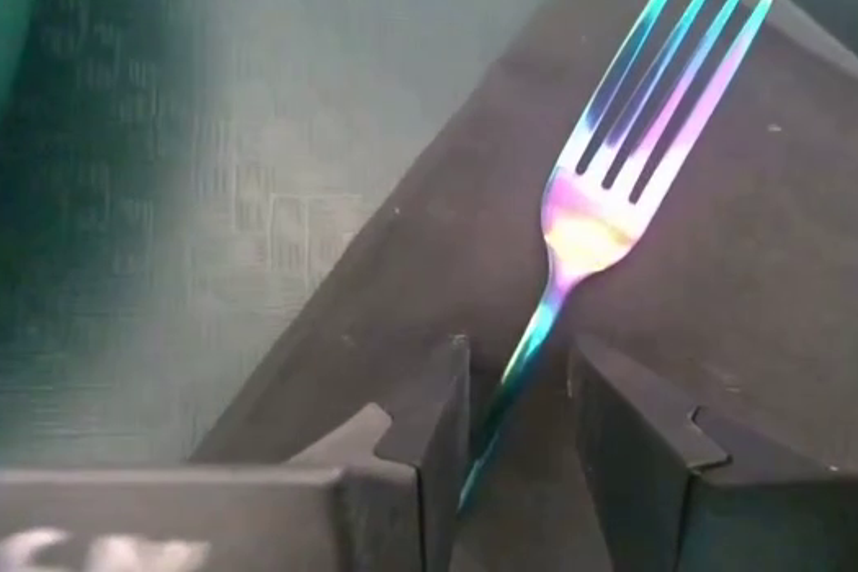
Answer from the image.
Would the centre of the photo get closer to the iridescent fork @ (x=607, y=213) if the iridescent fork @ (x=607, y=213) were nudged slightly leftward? yes
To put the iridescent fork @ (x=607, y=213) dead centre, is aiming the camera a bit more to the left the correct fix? no
